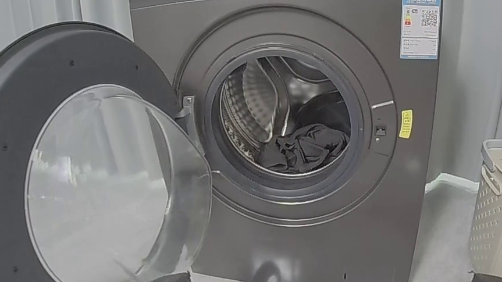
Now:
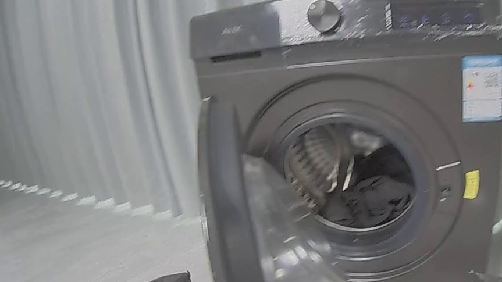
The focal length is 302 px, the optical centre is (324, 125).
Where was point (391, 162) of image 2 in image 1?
[328, 111]
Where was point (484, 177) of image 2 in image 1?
[418, 116]
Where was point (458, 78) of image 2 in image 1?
[396, 14]
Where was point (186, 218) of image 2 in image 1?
[123, 176]
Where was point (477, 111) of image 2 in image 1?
[413, 49]
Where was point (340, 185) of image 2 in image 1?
[276, 134]
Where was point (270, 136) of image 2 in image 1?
[202, 72]
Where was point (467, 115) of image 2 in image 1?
[404, 53]
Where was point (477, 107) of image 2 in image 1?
[413, 45]
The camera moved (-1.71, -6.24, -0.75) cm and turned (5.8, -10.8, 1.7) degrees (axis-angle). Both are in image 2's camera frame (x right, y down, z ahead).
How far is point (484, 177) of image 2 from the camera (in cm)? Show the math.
Same point in image 1: (418, 116)
Lens distortion: too large to triangulate
Depth by eye: about 50.0 cm
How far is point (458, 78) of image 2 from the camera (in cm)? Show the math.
Same point in image 1: (396, 14)
Lens distortion: too large to triangulate
Depth by eye: about 46.7 cm
